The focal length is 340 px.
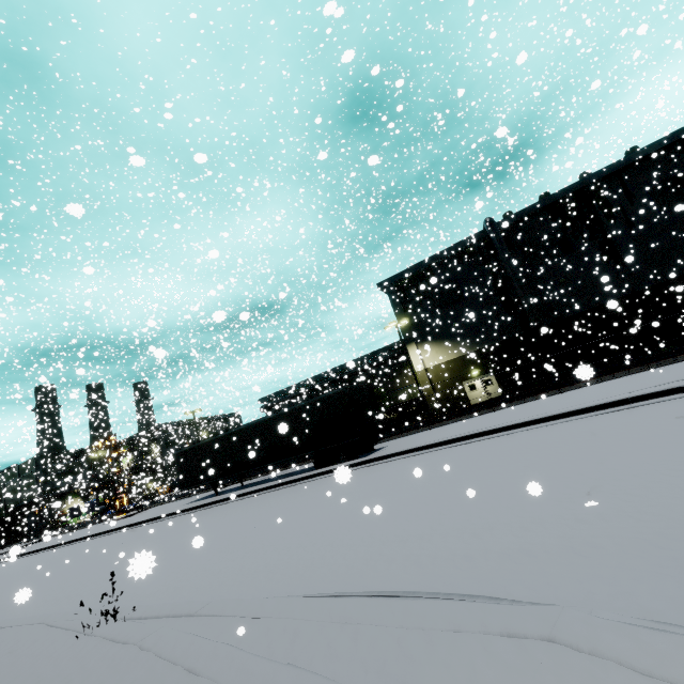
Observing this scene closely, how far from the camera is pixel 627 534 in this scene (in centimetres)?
346

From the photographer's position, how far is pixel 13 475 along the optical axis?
7375 cm

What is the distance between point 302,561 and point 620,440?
6.58 meters

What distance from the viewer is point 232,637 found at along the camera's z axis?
340cm

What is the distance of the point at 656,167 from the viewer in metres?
28.2

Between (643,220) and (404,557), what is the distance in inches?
1430

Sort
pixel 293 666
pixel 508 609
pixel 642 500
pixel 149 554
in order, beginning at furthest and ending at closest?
pixel 642 500 → pixel 293 666 → pixel 508 609 → pixel 149 554

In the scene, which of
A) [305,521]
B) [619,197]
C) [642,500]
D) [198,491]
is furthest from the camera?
[198,491]

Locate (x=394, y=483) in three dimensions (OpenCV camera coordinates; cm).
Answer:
(151, 403, 974)

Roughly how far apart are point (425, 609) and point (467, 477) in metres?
5.63

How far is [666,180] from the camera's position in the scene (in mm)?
27953

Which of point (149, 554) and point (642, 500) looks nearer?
point (149, 554)

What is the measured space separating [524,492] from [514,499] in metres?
0.35

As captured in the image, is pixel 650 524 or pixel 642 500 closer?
pixel 650 524

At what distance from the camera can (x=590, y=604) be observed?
271cm

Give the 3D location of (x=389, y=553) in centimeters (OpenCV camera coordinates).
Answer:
(69, 306, 495)

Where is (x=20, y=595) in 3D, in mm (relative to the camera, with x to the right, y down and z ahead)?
(-3940, 3114, 4195)

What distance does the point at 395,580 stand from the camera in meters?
4.10

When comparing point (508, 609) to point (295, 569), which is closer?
point (508, 609)

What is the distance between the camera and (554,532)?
4.01 meters

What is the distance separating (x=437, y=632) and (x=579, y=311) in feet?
113

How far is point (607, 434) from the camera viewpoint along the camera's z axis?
766cm

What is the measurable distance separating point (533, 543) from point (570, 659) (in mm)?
2228
